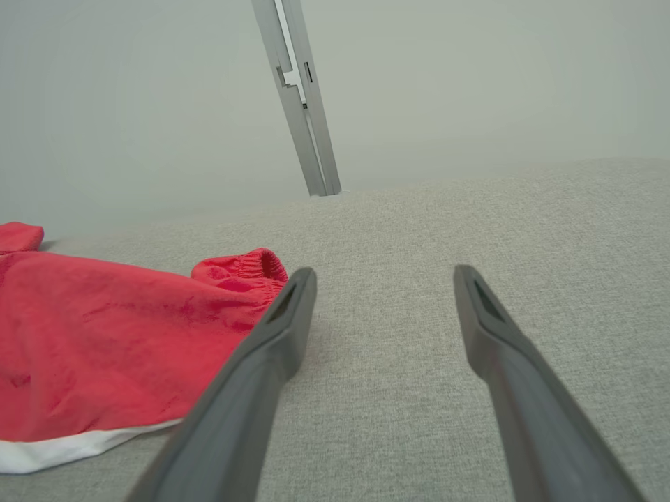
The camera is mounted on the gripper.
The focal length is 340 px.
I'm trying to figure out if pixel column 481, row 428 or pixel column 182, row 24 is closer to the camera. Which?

I'd say pixel column 481, row 428.

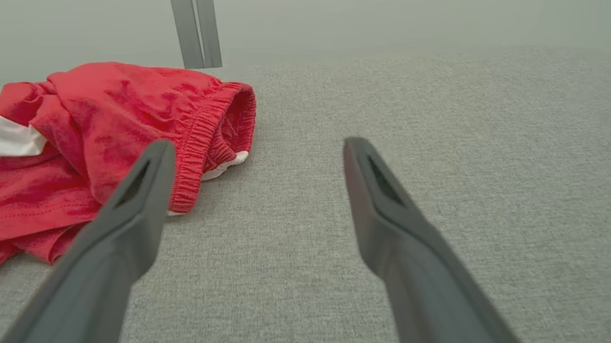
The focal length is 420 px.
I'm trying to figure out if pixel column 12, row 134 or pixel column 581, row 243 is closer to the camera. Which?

I'd say pixel column 12, row 134.

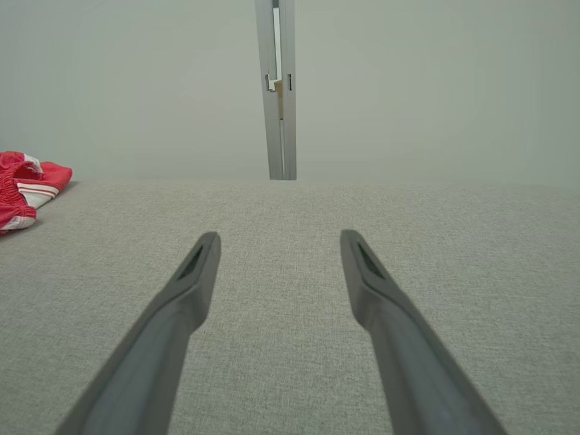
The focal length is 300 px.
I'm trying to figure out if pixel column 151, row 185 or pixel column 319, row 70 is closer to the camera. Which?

I'd say pixel column 151, row 185.

